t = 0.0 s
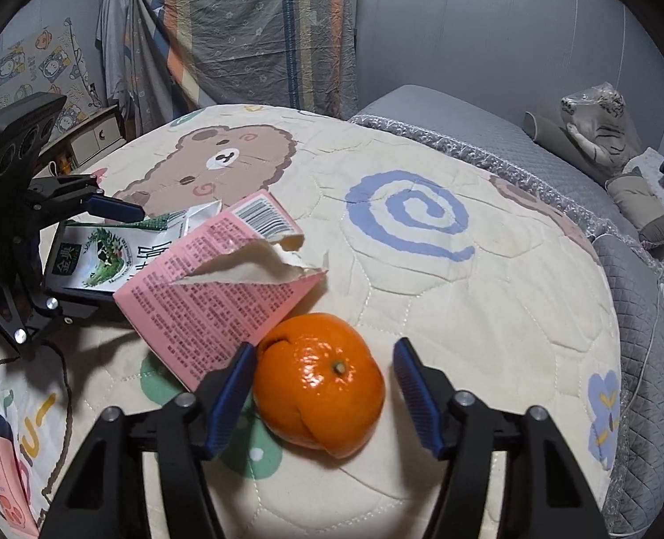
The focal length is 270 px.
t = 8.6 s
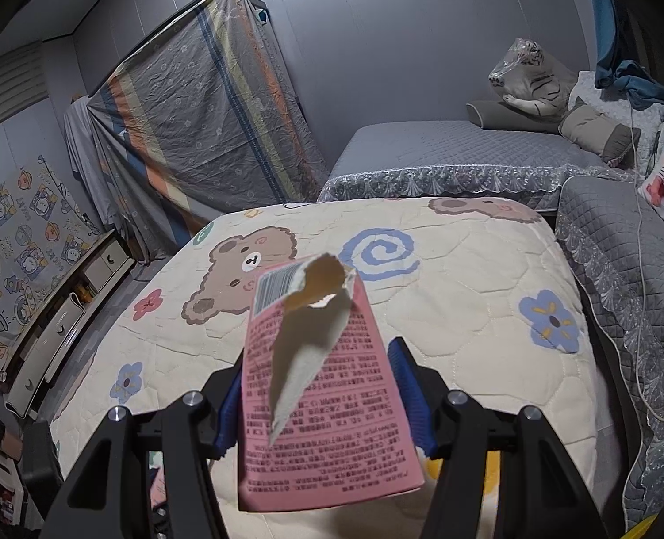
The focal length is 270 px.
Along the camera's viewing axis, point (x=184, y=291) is 43 cm out.
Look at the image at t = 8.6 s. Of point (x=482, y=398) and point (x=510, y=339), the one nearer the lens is point (x=482, y=398).
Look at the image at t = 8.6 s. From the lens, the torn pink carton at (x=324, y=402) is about 8 cm away.
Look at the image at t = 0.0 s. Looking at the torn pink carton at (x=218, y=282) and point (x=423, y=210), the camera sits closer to the torn pink carton at (x=218, y=282).
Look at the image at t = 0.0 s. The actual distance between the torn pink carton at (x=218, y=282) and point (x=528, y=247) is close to 23 cm.
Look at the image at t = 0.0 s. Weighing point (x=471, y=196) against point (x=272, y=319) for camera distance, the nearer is point (x=272, y=319).
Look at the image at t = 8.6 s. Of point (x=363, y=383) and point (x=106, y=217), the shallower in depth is point (x=363, y=383).
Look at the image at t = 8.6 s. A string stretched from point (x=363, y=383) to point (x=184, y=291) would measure 43 cm.
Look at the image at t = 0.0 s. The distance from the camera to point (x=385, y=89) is 144 cm.
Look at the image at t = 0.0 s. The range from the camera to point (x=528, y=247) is 19 cm.
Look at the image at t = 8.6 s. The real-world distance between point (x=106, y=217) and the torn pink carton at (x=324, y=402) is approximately 283 cm.
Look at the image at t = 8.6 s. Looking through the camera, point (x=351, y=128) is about 170 cm away.
